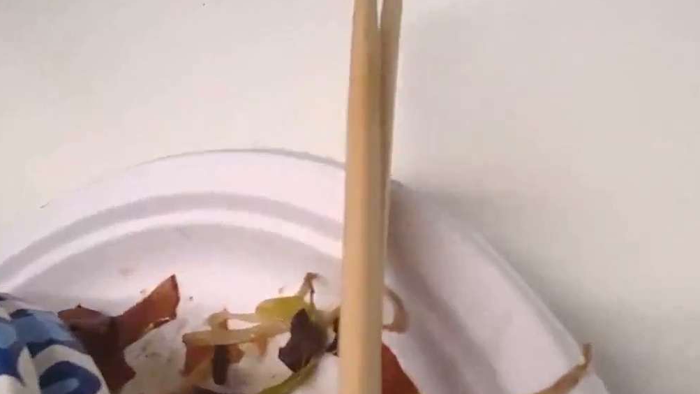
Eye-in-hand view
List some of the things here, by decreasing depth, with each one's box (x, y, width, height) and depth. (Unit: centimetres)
1. brown food scrap: [61, 275, 118, 119]; 19.3 cm
2. brown food scrap: [277, 309, 52, 63]; 16.1 cm

